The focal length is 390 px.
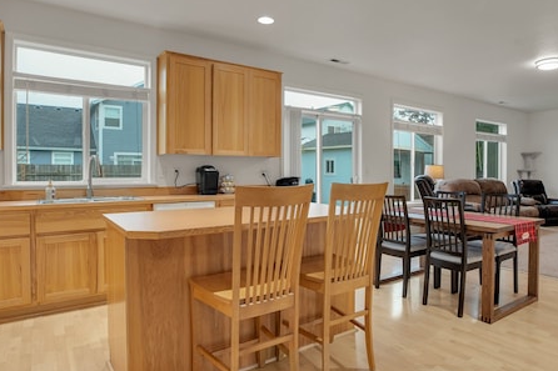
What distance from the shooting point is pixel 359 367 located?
237cm

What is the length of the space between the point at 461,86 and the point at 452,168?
5.60 ft

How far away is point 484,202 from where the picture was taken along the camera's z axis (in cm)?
422

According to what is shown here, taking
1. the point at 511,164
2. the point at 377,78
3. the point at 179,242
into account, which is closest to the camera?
the point at 179,242

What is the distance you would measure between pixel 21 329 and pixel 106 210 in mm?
1046

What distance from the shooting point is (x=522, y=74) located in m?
5.71

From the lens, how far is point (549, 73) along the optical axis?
219 inches

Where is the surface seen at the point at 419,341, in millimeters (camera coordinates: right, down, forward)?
(987, 1087, 2687)

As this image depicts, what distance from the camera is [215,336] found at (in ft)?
7.61

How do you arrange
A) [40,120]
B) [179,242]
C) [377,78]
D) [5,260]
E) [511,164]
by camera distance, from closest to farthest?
1. [179,242]
2. [5,260]
3. [40,120]
4. [377,78]
5. [511,164]

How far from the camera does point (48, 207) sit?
3406 mm

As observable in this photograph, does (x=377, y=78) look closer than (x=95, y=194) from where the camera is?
No

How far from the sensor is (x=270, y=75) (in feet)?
15.7

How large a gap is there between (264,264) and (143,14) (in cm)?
319

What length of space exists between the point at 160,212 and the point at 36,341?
1.35 m

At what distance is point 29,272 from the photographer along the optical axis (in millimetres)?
3391

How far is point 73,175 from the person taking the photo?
13.6 feet

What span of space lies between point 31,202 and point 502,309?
13.4ft

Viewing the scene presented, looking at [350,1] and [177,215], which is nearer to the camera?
[177,215]

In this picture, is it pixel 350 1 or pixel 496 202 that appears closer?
pixel 350 1

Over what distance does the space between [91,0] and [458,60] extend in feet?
14.5

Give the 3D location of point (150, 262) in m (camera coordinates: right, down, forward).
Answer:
(-0.64, 0.39, 2.13)

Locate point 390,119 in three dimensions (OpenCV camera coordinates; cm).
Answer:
(194, -114, 655)
